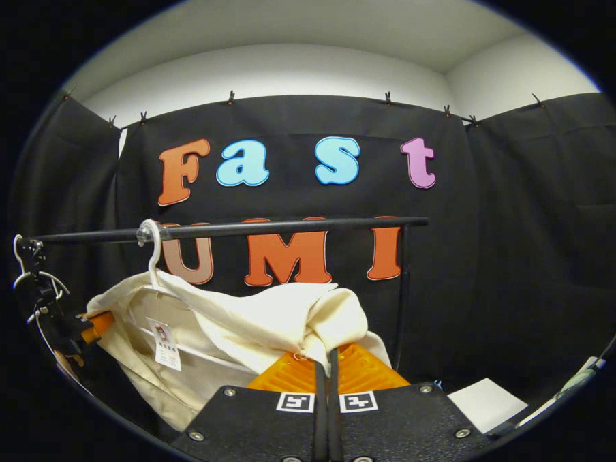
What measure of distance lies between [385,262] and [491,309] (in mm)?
767

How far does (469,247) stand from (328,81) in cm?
135.2

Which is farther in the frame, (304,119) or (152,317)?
(304,119)

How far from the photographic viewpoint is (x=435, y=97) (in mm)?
1067

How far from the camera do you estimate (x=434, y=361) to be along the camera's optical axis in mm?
939

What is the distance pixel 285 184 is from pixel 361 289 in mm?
614

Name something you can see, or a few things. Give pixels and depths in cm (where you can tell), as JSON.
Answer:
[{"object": "black metal clothes rail", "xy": [268, 228], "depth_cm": 29.4}, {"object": "pale sheet", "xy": [486, 403]}]

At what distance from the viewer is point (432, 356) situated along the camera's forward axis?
93.7 centimetres

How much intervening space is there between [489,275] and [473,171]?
0.69 meters

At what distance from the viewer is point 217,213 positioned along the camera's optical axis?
2.899ft

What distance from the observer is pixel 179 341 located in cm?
23.3

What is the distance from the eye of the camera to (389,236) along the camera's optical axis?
917 mm

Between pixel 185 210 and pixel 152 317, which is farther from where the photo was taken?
pixel 185 210

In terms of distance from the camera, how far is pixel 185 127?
85.9 centimetres

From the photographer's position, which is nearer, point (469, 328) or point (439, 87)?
point (469, 328)

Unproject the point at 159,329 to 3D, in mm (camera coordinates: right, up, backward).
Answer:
(-225, -163, -237)

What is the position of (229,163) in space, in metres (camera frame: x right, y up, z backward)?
(-0.355, 0.345, -0.897)

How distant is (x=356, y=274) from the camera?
2.986 feet
